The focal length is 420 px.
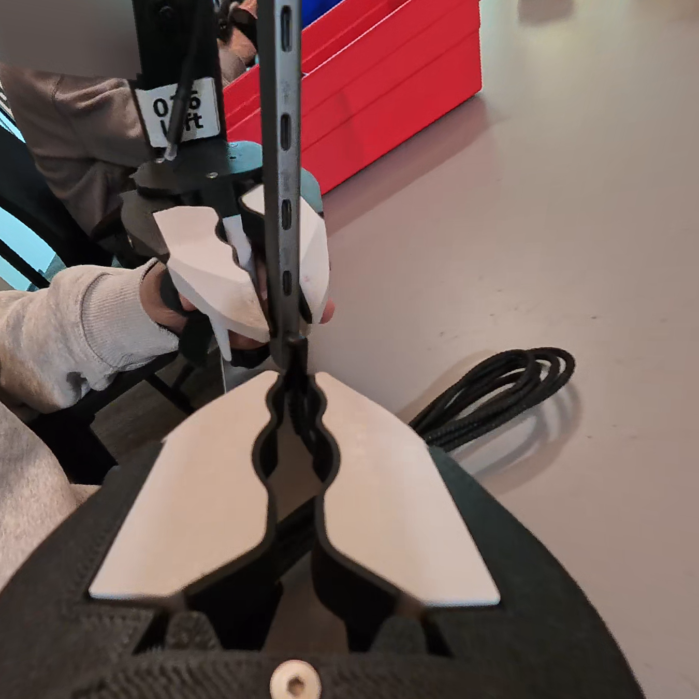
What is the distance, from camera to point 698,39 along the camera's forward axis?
1.228 feet

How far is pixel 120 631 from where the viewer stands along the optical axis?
0.051 metres

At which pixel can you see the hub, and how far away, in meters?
(280,145), 0.116 meters

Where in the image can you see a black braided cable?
(295,403)

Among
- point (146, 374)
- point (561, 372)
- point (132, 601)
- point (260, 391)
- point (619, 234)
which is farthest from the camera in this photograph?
point (146, 374)

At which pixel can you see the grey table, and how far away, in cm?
[608, 226], 27.7 cm

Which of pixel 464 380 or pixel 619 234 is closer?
pixel 464 380

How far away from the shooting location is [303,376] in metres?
0.139

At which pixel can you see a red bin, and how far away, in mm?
(382, 64), 415 mm

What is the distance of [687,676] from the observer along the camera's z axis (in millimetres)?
129

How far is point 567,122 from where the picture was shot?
372mm

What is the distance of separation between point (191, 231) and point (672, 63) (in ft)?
1.259

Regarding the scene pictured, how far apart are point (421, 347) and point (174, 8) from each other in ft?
0.658

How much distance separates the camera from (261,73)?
112 millimetres

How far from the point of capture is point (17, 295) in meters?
0.330

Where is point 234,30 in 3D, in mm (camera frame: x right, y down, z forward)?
(-259, -677, 968)

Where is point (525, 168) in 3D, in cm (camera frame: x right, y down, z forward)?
(12.7, -13.1, 35.1)

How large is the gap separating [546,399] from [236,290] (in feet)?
0.478

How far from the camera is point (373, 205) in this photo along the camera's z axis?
412mm

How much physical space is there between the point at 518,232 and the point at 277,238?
22.1cm

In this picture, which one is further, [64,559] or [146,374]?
[146,374]
